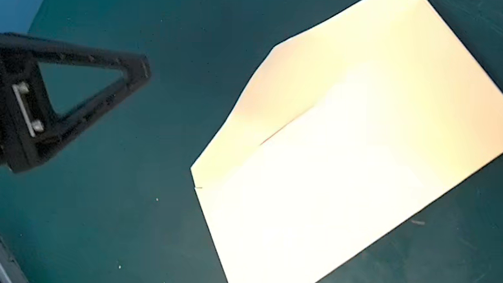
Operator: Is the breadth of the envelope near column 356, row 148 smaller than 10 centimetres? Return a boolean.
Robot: false
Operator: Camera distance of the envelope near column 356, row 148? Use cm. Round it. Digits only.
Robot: 29
